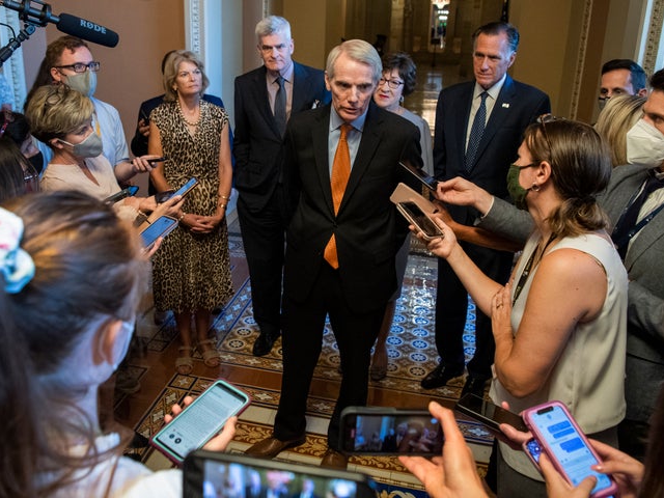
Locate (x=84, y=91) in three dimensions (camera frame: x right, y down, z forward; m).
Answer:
(-1.39, -0.89, 3.34)

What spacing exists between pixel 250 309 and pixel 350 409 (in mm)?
3086

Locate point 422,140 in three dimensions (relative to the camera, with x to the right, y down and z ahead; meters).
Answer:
(0.54, -0.64, 3.49)

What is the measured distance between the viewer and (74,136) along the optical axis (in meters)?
2.65

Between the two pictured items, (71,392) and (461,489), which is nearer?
(71,392)

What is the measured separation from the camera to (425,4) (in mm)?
21964

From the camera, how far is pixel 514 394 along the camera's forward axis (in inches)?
68.3

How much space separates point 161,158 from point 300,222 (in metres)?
0.88

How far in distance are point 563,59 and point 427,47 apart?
48.9 feet

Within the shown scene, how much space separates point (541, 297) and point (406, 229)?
1.27 meters

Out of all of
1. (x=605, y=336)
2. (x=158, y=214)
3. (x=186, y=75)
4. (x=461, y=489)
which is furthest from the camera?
(x=186, y=75)

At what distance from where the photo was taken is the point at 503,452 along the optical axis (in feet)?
6.01

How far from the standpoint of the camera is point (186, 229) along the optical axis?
3.43 m

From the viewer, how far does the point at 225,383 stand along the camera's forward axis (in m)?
1.53

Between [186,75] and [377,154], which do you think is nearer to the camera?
[377,154]

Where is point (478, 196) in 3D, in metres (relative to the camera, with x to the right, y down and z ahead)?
(0.60, -0.21, 2.41)

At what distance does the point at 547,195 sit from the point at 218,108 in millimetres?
2288

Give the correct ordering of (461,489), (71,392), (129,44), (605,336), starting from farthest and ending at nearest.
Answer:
(129,44)
(605,336)
(461,489)
(71,392)

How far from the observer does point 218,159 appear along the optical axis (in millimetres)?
3511

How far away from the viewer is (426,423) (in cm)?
132

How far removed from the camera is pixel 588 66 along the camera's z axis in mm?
7162

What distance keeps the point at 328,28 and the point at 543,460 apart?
9.14 meters

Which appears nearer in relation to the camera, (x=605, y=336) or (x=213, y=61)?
(x=605, y=336)
